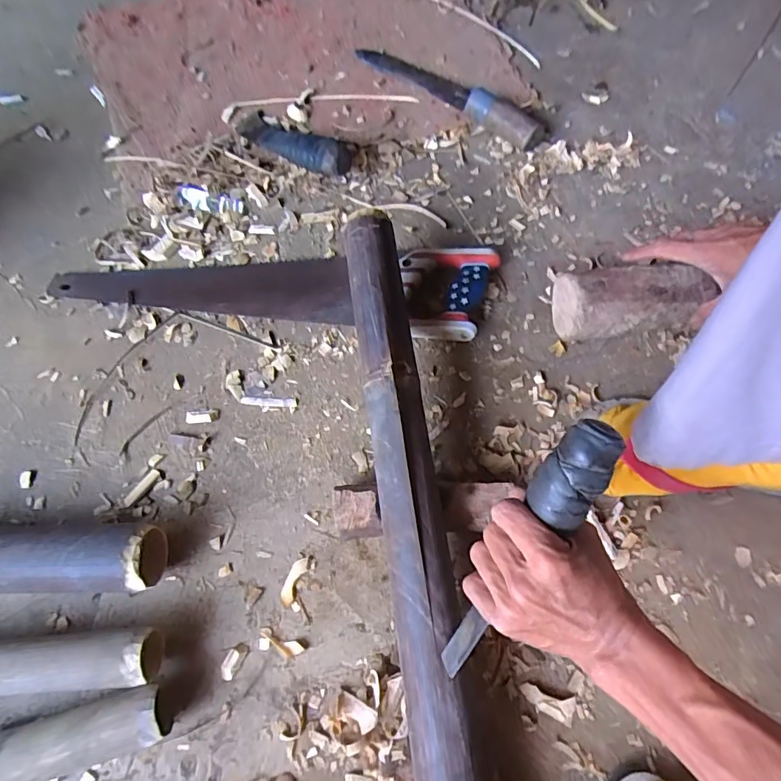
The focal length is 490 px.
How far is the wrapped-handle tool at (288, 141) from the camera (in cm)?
65.1
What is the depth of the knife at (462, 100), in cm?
69.0
